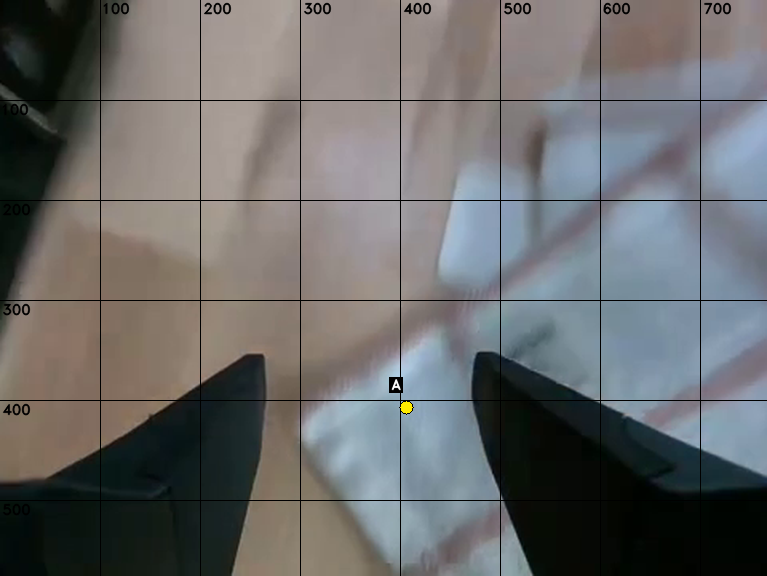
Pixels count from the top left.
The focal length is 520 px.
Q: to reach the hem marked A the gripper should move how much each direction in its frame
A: It needs 12 mm right, 23 mm down and 24 mm forward.
